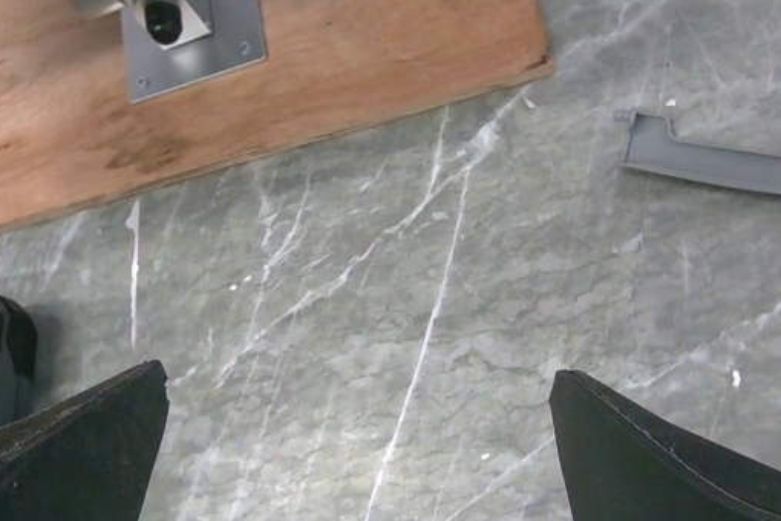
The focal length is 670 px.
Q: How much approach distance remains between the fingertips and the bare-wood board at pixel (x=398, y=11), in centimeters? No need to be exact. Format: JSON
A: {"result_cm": 32}
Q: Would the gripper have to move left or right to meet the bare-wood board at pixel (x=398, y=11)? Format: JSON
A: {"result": "right"}
